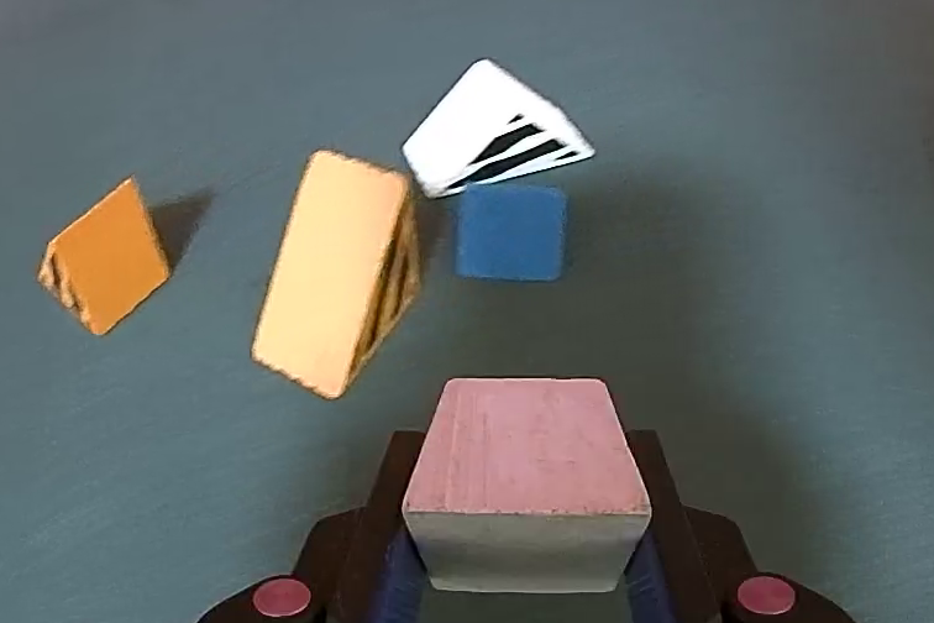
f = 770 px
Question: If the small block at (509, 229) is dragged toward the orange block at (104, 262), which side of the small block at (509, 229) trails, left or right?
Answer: right

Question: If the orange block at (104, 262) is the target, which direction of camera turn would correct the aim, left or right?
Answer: left

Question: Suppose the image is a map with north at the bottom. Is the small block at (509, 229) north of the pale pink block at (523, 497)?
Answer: no

